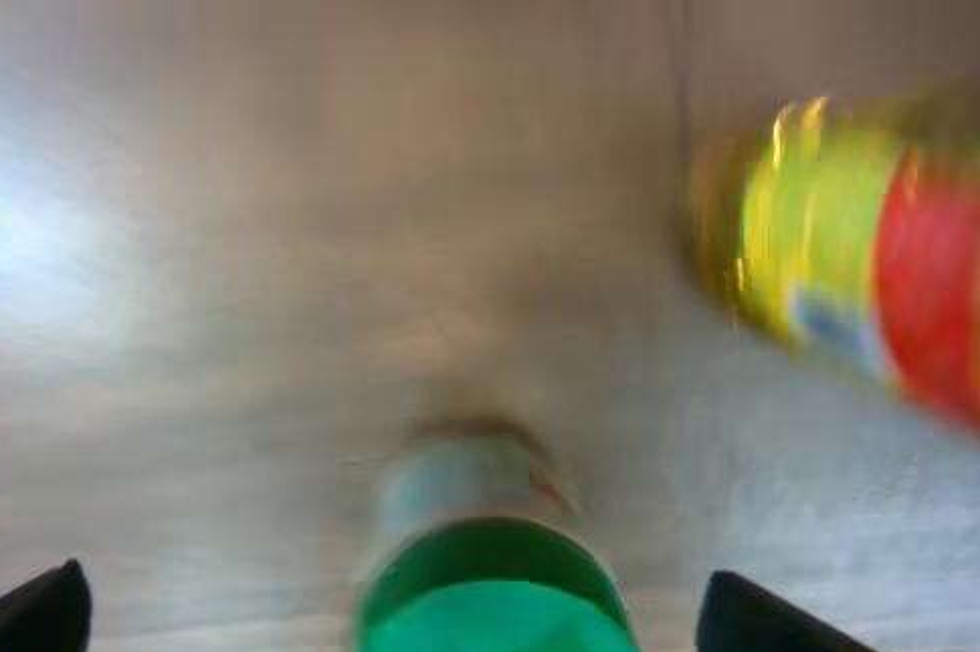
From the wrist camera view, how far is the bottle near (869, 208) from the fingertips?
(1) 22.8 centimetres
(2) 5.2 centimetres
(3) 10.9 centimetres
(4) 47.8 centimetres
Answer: (3) 10.9 centimetres
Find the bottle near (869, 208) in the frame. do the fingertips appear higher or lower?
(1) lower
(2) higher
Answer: (1) lower
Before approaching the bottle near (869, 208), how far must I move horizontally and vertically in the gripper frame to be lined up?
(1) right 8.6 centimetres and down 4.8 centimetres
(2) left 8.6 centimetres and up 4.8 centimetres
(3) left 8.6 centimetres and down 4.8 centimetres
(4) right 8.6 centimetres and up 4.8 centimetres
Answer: (4) right 8.6 centimetres and up 4.8 centimetres
